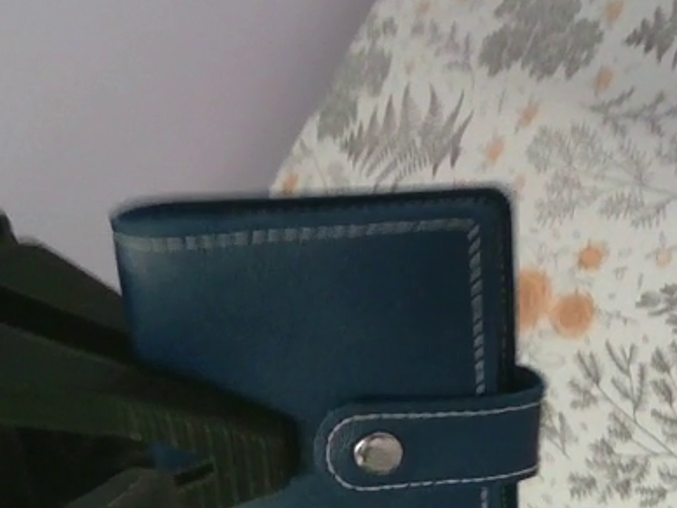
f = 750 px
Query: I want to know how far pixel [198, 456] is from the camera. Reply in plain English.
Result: The camera sees pixel [198, 456] at a depth of 0.162 m.
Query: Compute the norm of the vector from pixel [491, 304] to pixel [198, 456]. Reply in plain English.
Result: The straight-line distance between pixel [491, 304] and pixel [198, 456] is 0.068 m.
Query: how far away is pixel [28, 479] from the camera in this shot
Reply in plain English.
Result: From the viewpoint of this photo, pixel [28, 479] is 0.173 m away.
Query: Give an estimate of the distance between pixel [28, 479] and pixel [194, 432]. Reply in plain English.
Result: Measured in 3D, the distance from pixel [28, 479] to pixel [194, 432] is 0.043 m.
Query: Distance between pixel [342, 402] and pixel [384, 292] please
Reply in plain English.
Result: The distance of pixel [342, 402] from pixel [384, 292] is about 0.026 m.
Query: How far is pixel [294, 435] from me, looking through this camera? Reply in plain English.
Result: The distance between the lens and pixel [294, 435] is 0.160 m.
